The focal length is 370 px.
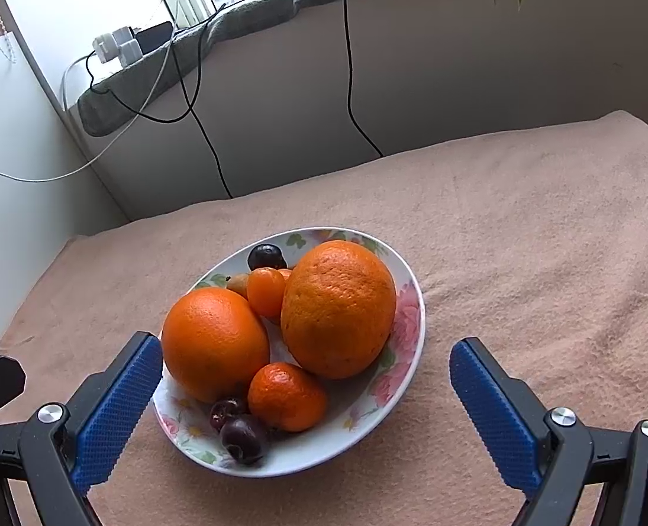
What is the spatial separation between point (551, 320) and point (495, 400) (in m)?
0.136

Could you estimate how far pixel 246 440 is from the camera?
148 millimetres

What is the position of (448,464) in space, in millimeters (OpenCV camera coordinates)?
(61, 99, 151)

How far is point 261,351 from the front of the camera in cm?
19.6

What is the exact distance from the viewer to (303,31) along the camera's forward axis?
390 millimetres

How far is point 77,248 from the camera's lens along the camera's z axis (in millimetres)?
477

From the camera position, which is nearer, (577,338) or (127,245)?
(577,338)

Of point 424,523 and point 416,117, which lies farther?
point 416,117

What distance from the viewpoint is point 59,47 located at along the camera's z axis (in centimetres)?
46.4

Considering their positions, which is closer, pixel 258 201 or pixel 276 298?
pixel 276 298

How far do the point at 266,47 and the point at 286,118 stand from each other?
0.104 metres

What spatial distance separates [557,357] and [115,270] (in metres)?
0.444

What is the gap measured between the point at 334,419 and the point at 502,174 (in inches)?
9.52

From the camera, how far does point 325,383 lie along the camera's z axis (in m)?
0.199

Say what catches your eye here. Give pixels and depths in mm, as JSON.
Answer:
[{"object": "floral plate", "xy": [404, 336], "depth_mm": 187}]

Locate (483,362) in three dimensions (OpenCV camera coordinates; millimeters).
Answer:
(45, 28, 93)

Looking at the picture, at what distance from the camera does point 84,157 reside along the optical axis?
21.97 inches

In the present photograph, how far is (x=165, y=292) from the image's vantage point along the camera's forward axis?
0.328 meters
